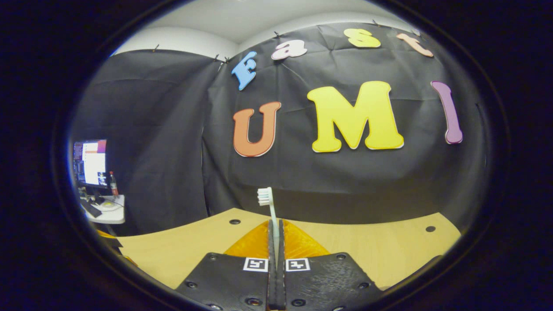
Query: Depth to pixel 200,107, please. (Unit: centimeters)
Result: ~96.8 cm
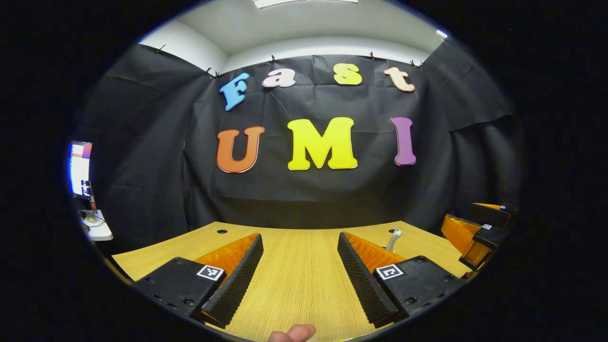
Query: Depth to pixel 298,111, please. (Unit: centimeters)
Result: ~59.3 cm
